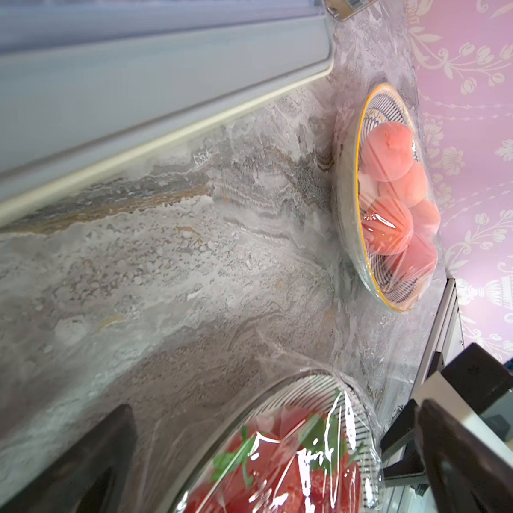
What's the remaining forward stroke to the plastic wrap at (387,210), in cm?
16.6
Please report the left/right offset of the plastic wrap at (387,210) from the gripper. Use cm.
right by 9.2
